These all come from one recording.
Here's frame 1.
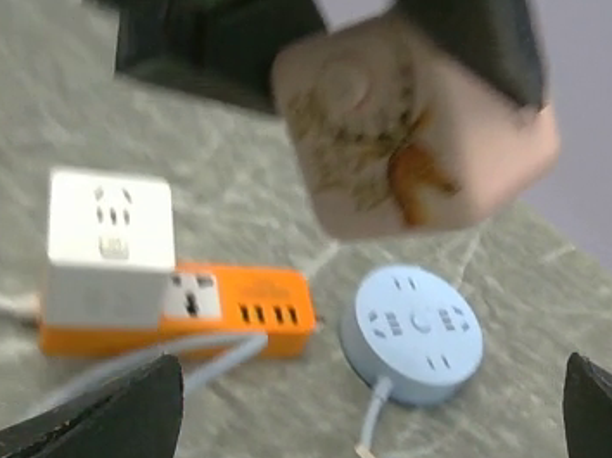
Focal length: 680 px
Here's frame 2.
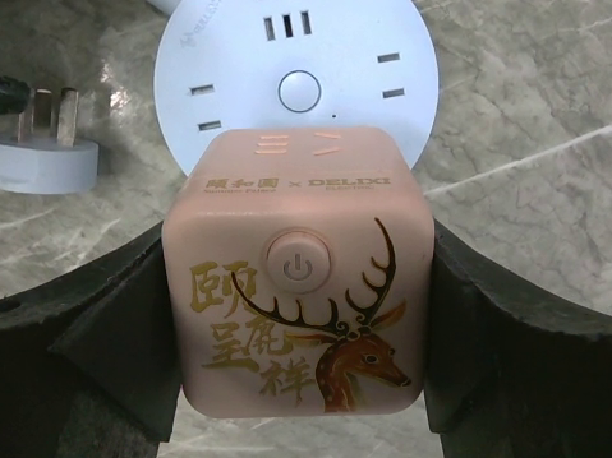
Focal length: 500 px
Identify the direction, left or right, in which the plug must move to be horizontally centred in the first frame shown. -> Right.
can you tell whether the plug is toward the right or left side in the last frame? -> Left.
